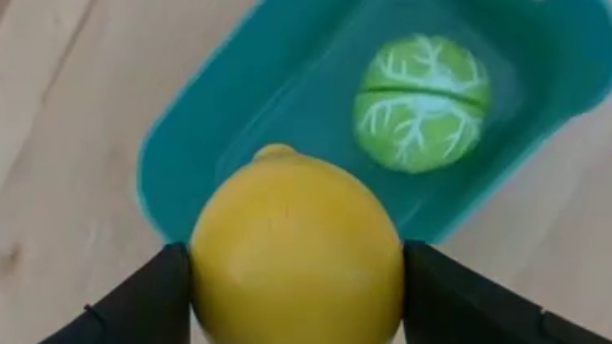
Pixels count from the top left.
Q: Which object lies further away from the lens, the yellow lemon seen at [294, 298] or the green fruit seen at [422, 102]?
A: The green fruit
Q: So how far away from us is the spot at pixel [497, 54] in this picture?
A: 0.222 meters
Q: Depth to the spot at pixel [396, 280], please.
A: 0.098 meters
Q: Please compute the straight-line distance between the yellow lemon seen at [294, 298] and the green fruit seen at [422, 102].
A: 0.117 meters
